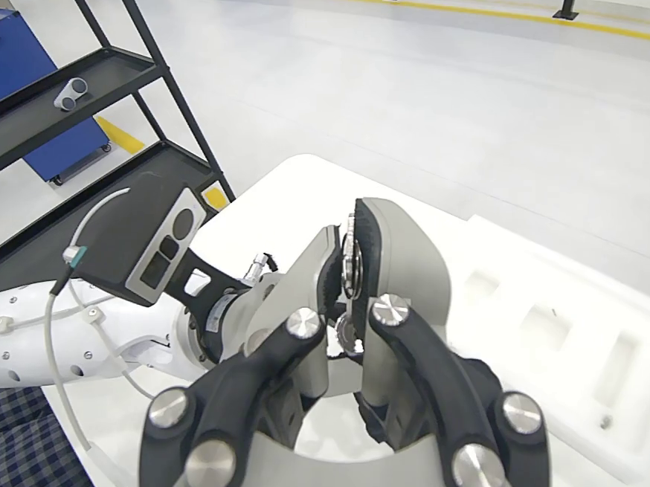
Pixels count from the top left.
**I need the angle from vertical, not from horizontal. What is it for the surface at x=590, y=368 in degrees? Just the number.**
88

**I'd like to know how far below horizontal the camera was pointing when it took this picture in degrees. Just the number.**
51

